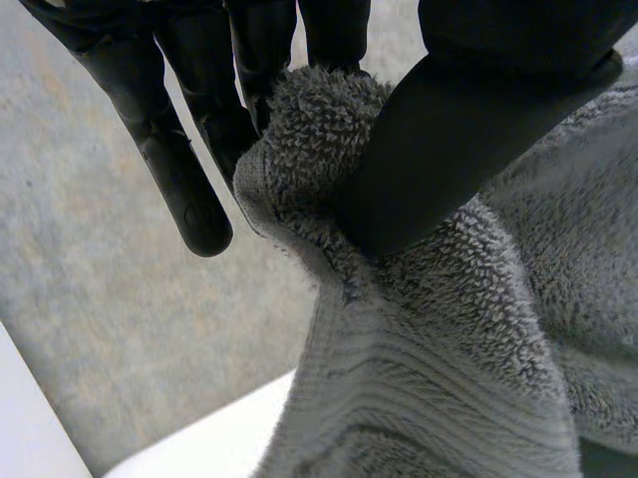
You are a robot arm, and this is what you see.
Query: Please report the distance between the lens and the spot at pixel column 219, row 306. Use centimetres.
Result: 67.0
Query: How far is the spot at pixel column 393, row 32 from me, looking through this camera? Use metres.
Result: 0.714
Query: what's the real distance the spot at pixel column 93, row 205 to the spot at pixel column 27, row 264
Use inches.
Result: 5.2
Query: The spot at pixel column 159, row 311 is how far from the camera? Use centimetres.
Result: 64.8
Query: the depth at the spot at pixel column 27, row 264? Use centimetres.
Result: 60.1
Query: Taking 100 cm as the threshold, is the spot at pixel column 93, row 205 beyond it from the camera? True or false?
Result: false
